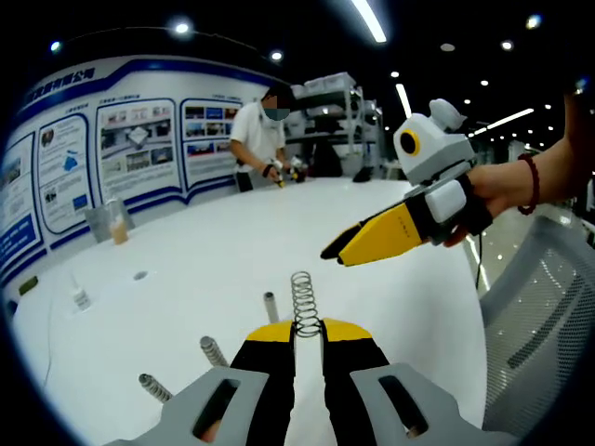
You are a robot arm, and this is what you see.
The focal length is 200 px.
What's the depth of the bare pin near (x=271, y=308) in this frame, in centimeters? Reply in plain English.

The distance from the camera to the bare pin near (x=271, y=308) is 19.7 cm.

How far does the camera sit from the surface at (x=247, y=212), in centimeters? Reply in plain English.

Along the camera's viewing axis, the surface at (x=247, y=212) is 76.6 cm out.

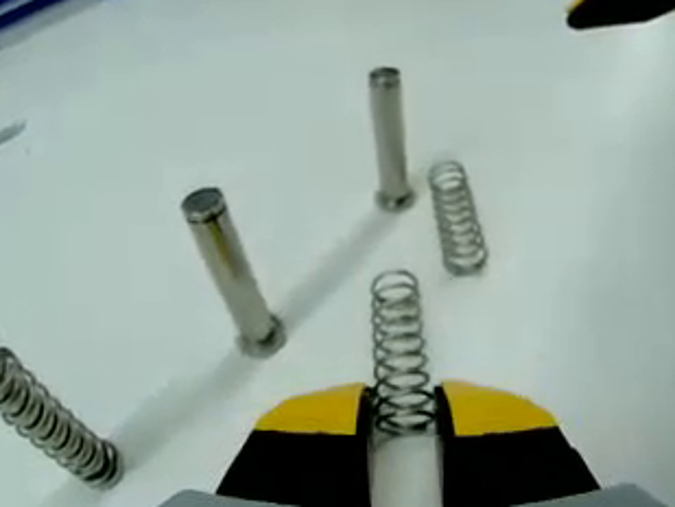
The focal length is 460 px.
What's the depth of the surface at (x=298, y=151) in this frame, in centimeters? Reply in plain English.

The distance from the camera to the surface at (x=298, y=151) is 23.4 cm.

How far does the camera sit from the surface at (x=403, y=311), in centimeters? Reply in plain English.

Along the camera's viewing axis, the surface at (x=403, y=311) is 15.3 cm out.

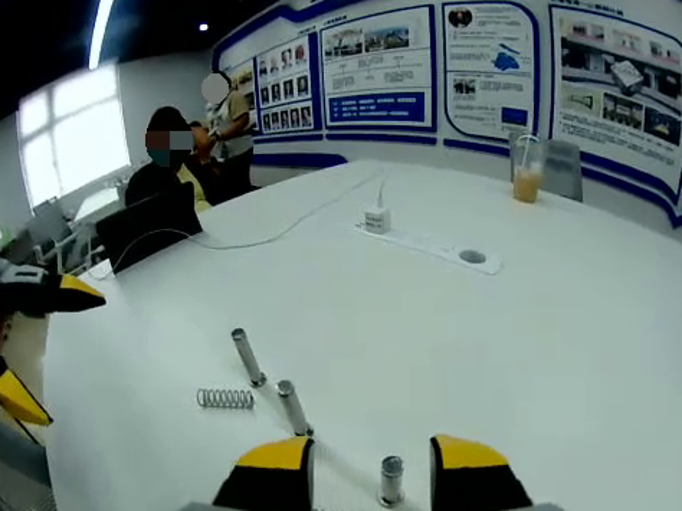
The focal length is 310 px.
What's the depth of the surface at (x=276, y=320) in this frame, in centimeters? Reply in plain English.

The distance from the camera to the surface at (x=276, y=320) is 32.7 cm.

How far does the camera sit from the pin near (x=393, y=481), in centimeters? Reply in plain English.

Along the camera's viewing axis, the pin near (x=393, y=481) is 11.9 cm out.

